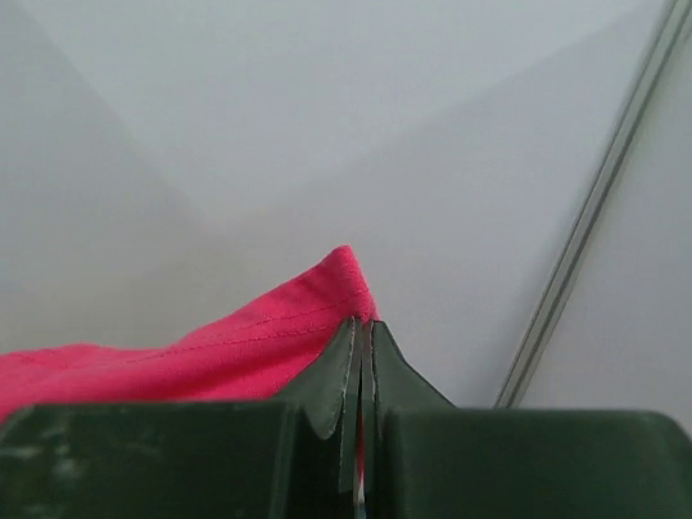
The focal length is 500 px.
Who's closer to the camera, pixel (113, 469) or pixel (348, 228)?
pixel (113, 469)
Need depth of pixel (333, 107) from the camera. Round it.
about 75 centimeters
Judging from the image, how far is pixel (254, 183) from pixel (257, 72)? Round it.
about 16 centimeters
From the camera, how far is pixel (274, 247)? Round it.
about 83 centimeters
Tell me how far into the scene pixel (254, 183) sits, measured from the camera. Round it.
about 80 centimeters
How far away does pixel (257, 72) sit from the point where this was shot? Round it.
about 74 centimeters
